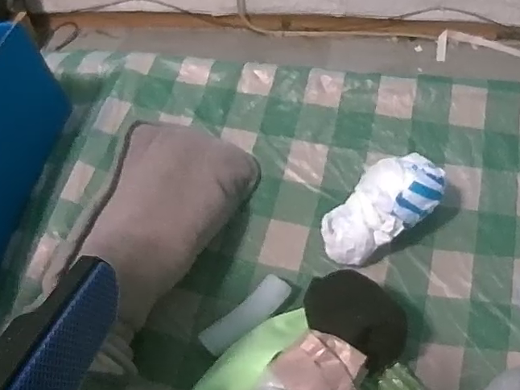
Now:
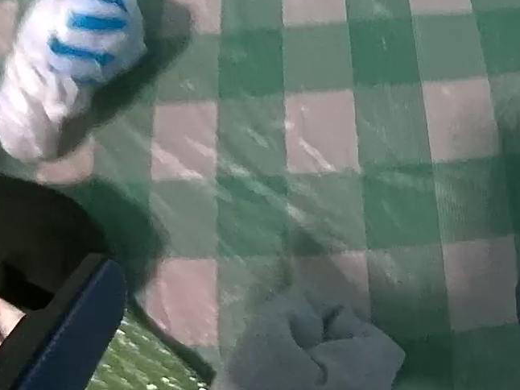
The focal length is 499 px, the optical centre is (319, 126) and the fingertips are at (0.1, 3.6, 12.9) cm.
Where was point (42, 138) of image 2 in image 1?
[364, 252]
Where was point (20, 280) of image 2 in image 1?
[371, 337]
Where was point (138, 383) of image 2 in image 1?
out of view
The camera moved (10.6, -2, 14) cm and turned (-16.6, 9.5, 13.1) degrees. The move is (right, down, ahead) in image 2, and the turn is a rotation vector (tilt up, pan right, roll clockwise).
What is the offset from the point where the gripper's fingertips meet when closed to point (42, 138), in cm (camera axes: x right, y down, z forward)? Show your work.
In image 1: (364, 252)
Lens distortion: too large to triangulate
Depth by eye ≈ 19.4 cm
Right of the camera ≈ -12.1 cm
Down from the camera ≈ 0.5 cm
Offset = (right, down, depth) - fingertips = (-12.1, 0.5, 19.4) - (0.1, 3.6, 12.9) = (-12.2, -3.1, 6.5) cm
Would closing now pinch that exact spot? no
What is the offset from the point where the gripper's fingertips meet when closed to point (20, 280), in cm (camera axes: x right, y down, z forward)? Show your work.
In image 1: (371, 337)
Lens distortion: too large to triangulate
Depth by eye ≈ 14.6 cm
Right of the camera ≈ -10.5 cm
Down from the camera ≈ 5.4 cm
Offset = (right, down, depth) - fingertips = (-10.5, 5.4, 14.6) - (0.1, 3.6, 12.9) = (-10.6, 1.8, 1.7) cm
Would closing now pinch that exact spot? no
